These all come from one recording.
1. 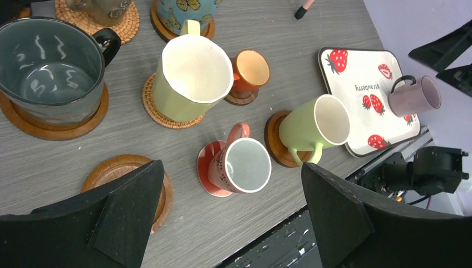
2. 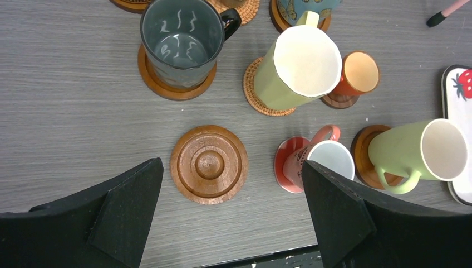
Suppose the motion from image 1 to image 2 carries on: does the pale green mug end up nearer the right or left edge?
Right
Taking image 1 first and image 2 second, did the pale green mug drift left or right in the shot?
Right
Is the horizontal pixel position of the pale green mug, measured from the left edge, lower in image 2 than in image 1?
No
